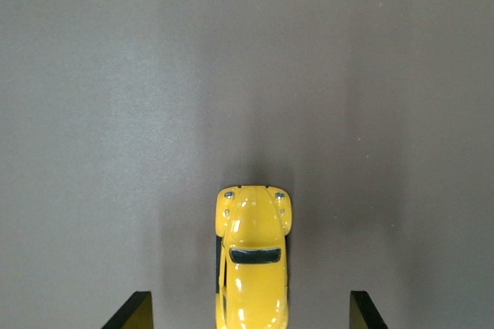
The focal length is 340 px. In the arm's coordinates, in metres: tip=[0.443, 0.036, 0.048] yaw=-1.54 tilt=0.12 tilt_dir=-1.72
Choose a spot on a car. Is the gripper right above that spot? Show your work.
Car: pixel (252, 271)
Going straight down, the gripper lands at: (248, 275)
Offset right in the picture ≈ 0.001 m
Offset up in the picture ≈ 0.002 m
Picture right, in the arm's axes = (cos(yaw), sin(yaw)) = (cos(-1.54), sin(-1.54)) = (0.031, -1.000)
Picture up, in the arm's axes = (-sin(yaw), cos(yaw)) = (1.000, 0.031)
Move = offset right · picture right + offset up · picture up = 0.001 · (0.031, -1.000) + 0.002 · (1.000, 0.031) = (0.002, -0.001) m
Goal = tip + move = (0.443, 0.036) + (0.002, -0.001) = (0.445, 0.035) m
Distance to move = √(0.002² + (-0.001)²) = 0.002 m
Lined up (within 0.02 m)? 0.002 < 0.02, so yes
